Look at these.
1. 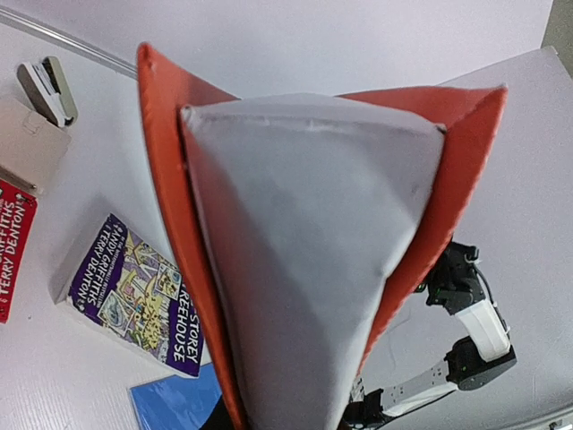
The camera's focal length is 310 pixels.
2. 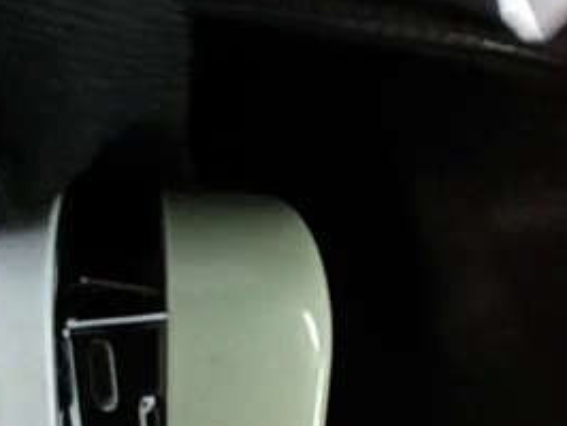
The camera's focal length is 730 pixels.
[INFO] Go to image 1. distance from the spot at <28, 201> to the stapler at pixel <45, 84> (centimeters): 15.6
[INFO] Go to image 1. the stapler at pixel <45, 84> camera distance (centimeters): 27.9
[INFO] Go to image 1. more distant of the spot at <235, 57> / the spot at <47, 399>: spot at <235, 57>
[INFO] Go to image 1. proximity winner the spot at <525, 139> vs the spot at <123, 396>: spot at <123, 396>
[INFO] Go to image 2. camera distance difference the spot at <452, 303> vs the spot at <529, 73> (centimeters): 2.2
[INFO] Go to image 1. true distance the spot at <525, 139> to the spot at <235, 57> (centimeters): 79.5
